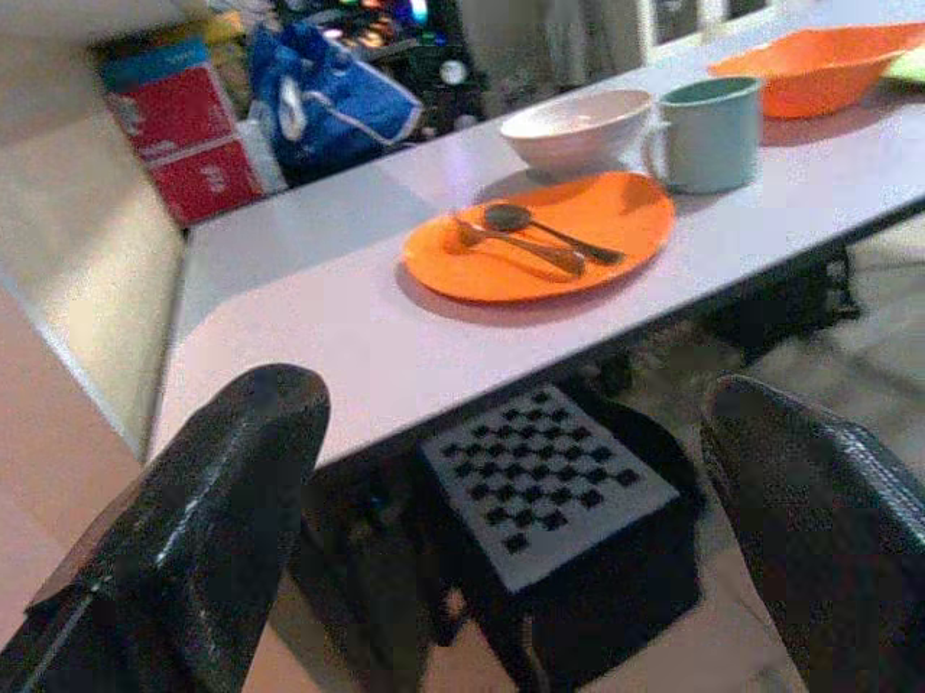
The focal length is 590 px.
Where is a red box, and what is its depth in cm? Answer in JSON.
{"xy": [204, 181], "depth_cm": 86.0}
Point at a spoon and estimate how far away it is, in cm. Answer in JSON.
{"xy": [506, 217], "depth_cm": 53.2}
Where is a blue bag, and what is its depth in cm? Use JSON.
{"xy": [328, 111], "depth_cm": 93.2}
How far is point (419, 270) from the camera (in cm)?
48.1
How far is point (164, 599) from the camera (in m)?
0.06
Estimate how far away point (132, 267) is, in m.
0.61
